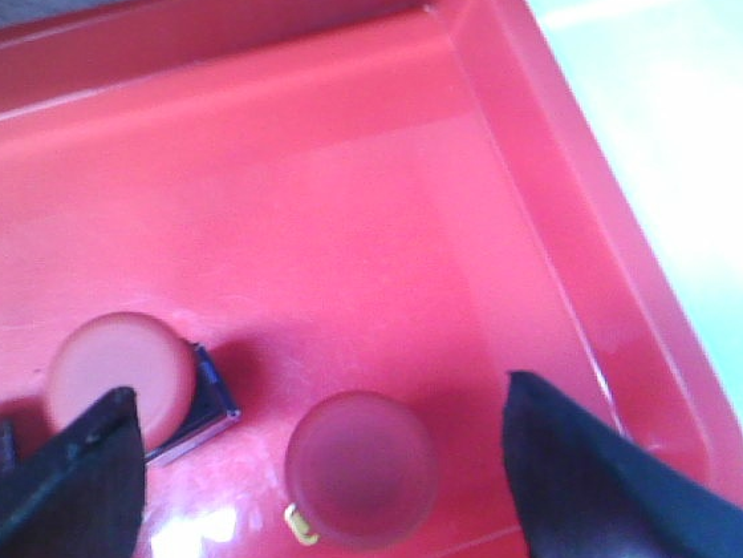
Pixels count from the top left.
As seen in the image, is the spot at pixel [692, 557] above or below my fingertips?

Below.

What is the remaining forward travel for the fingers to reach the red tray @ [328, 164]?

About 0.167 m.

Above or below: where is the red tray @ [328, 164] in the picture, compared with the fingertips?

Above.

